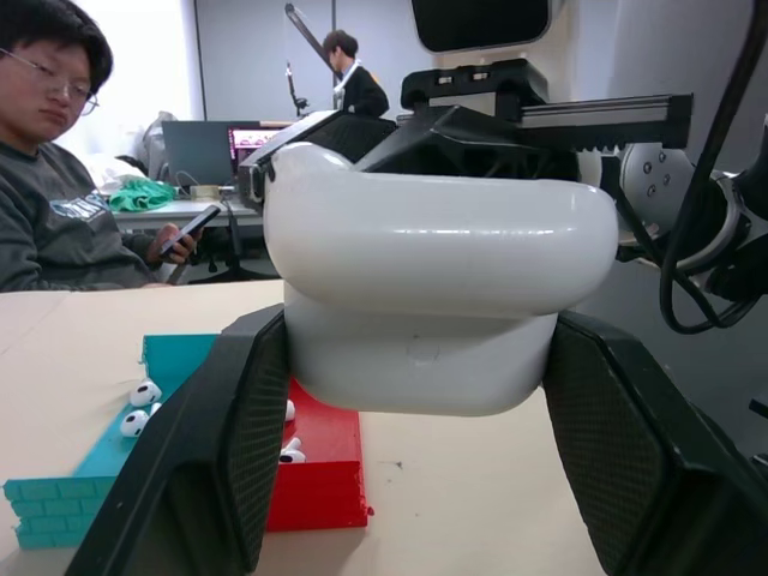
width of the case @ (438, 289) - 4.5 centimeters.
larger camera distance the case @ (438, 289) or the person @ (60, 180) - The person.
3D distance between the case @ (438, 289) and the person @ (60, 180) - 102.9 centimeters.
